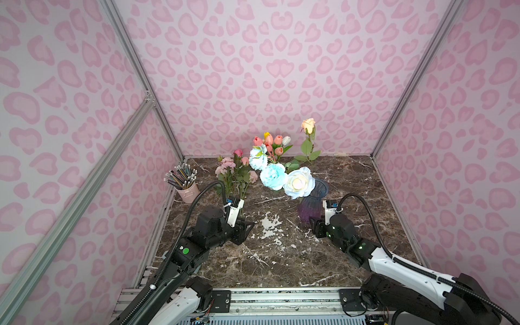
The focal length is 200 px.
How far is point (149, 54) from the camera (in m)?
0.839
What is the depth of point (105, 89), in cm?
71.4
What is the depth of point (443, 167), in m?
0.810
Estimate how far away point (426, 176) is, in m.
0.896
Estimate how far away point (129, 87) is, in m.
0.832
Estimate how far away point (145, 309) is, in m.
0.429
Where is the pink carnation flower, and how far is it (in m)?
(227, 162), 1.067 m
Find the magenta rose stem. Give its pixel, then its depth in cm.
(237, 173), 110.8 cm
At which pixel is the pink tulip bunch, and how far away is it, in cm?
(276, 147), 83.1 cm
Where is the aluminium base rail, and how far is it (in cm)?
(216, 306), 74.0 cm
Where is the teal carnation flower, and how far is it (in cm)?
(274, 175), 55.4 cm
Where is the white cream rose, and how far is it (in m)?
(299, 183), 0.553 m
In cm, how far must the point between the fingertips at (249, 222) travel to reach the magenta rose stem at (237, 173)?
42.5
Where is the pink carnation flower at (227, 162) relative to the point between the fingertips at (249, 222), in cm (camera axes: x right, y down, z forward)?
-14.3, -23.4, 33.3
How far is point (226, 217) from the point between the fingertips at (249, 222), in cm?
9.1
